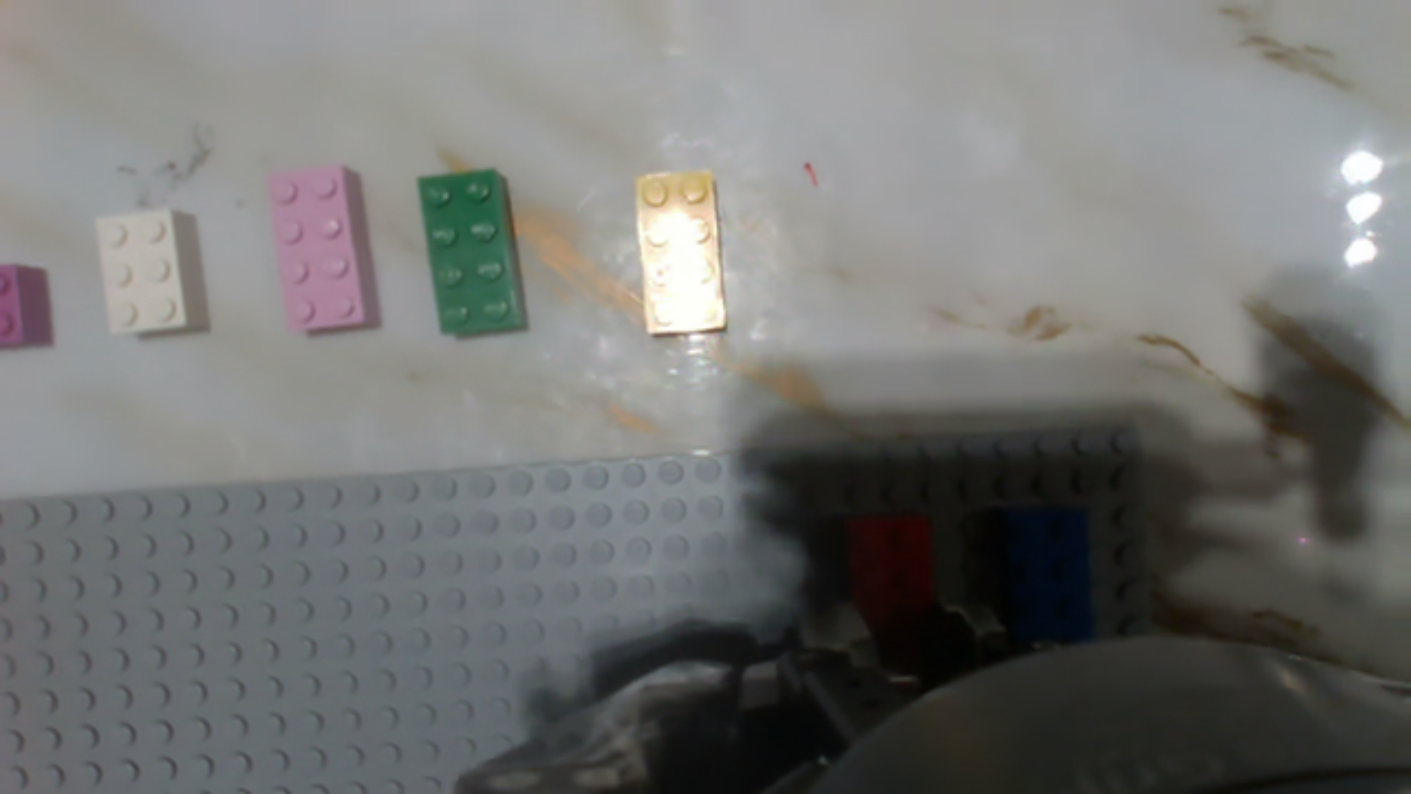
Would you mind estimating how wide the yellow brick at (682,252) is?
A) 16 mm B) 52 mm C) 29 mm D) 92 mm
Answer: A)
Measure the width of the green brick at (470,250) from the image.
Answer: 17 mm
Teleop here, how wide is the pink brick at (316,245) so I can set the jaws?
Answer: 18 mm
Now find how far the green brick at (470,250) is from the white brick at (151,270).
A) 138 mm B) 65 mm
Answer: B)
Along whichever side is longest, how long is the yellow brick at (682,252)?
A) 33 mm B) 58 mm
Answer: A)
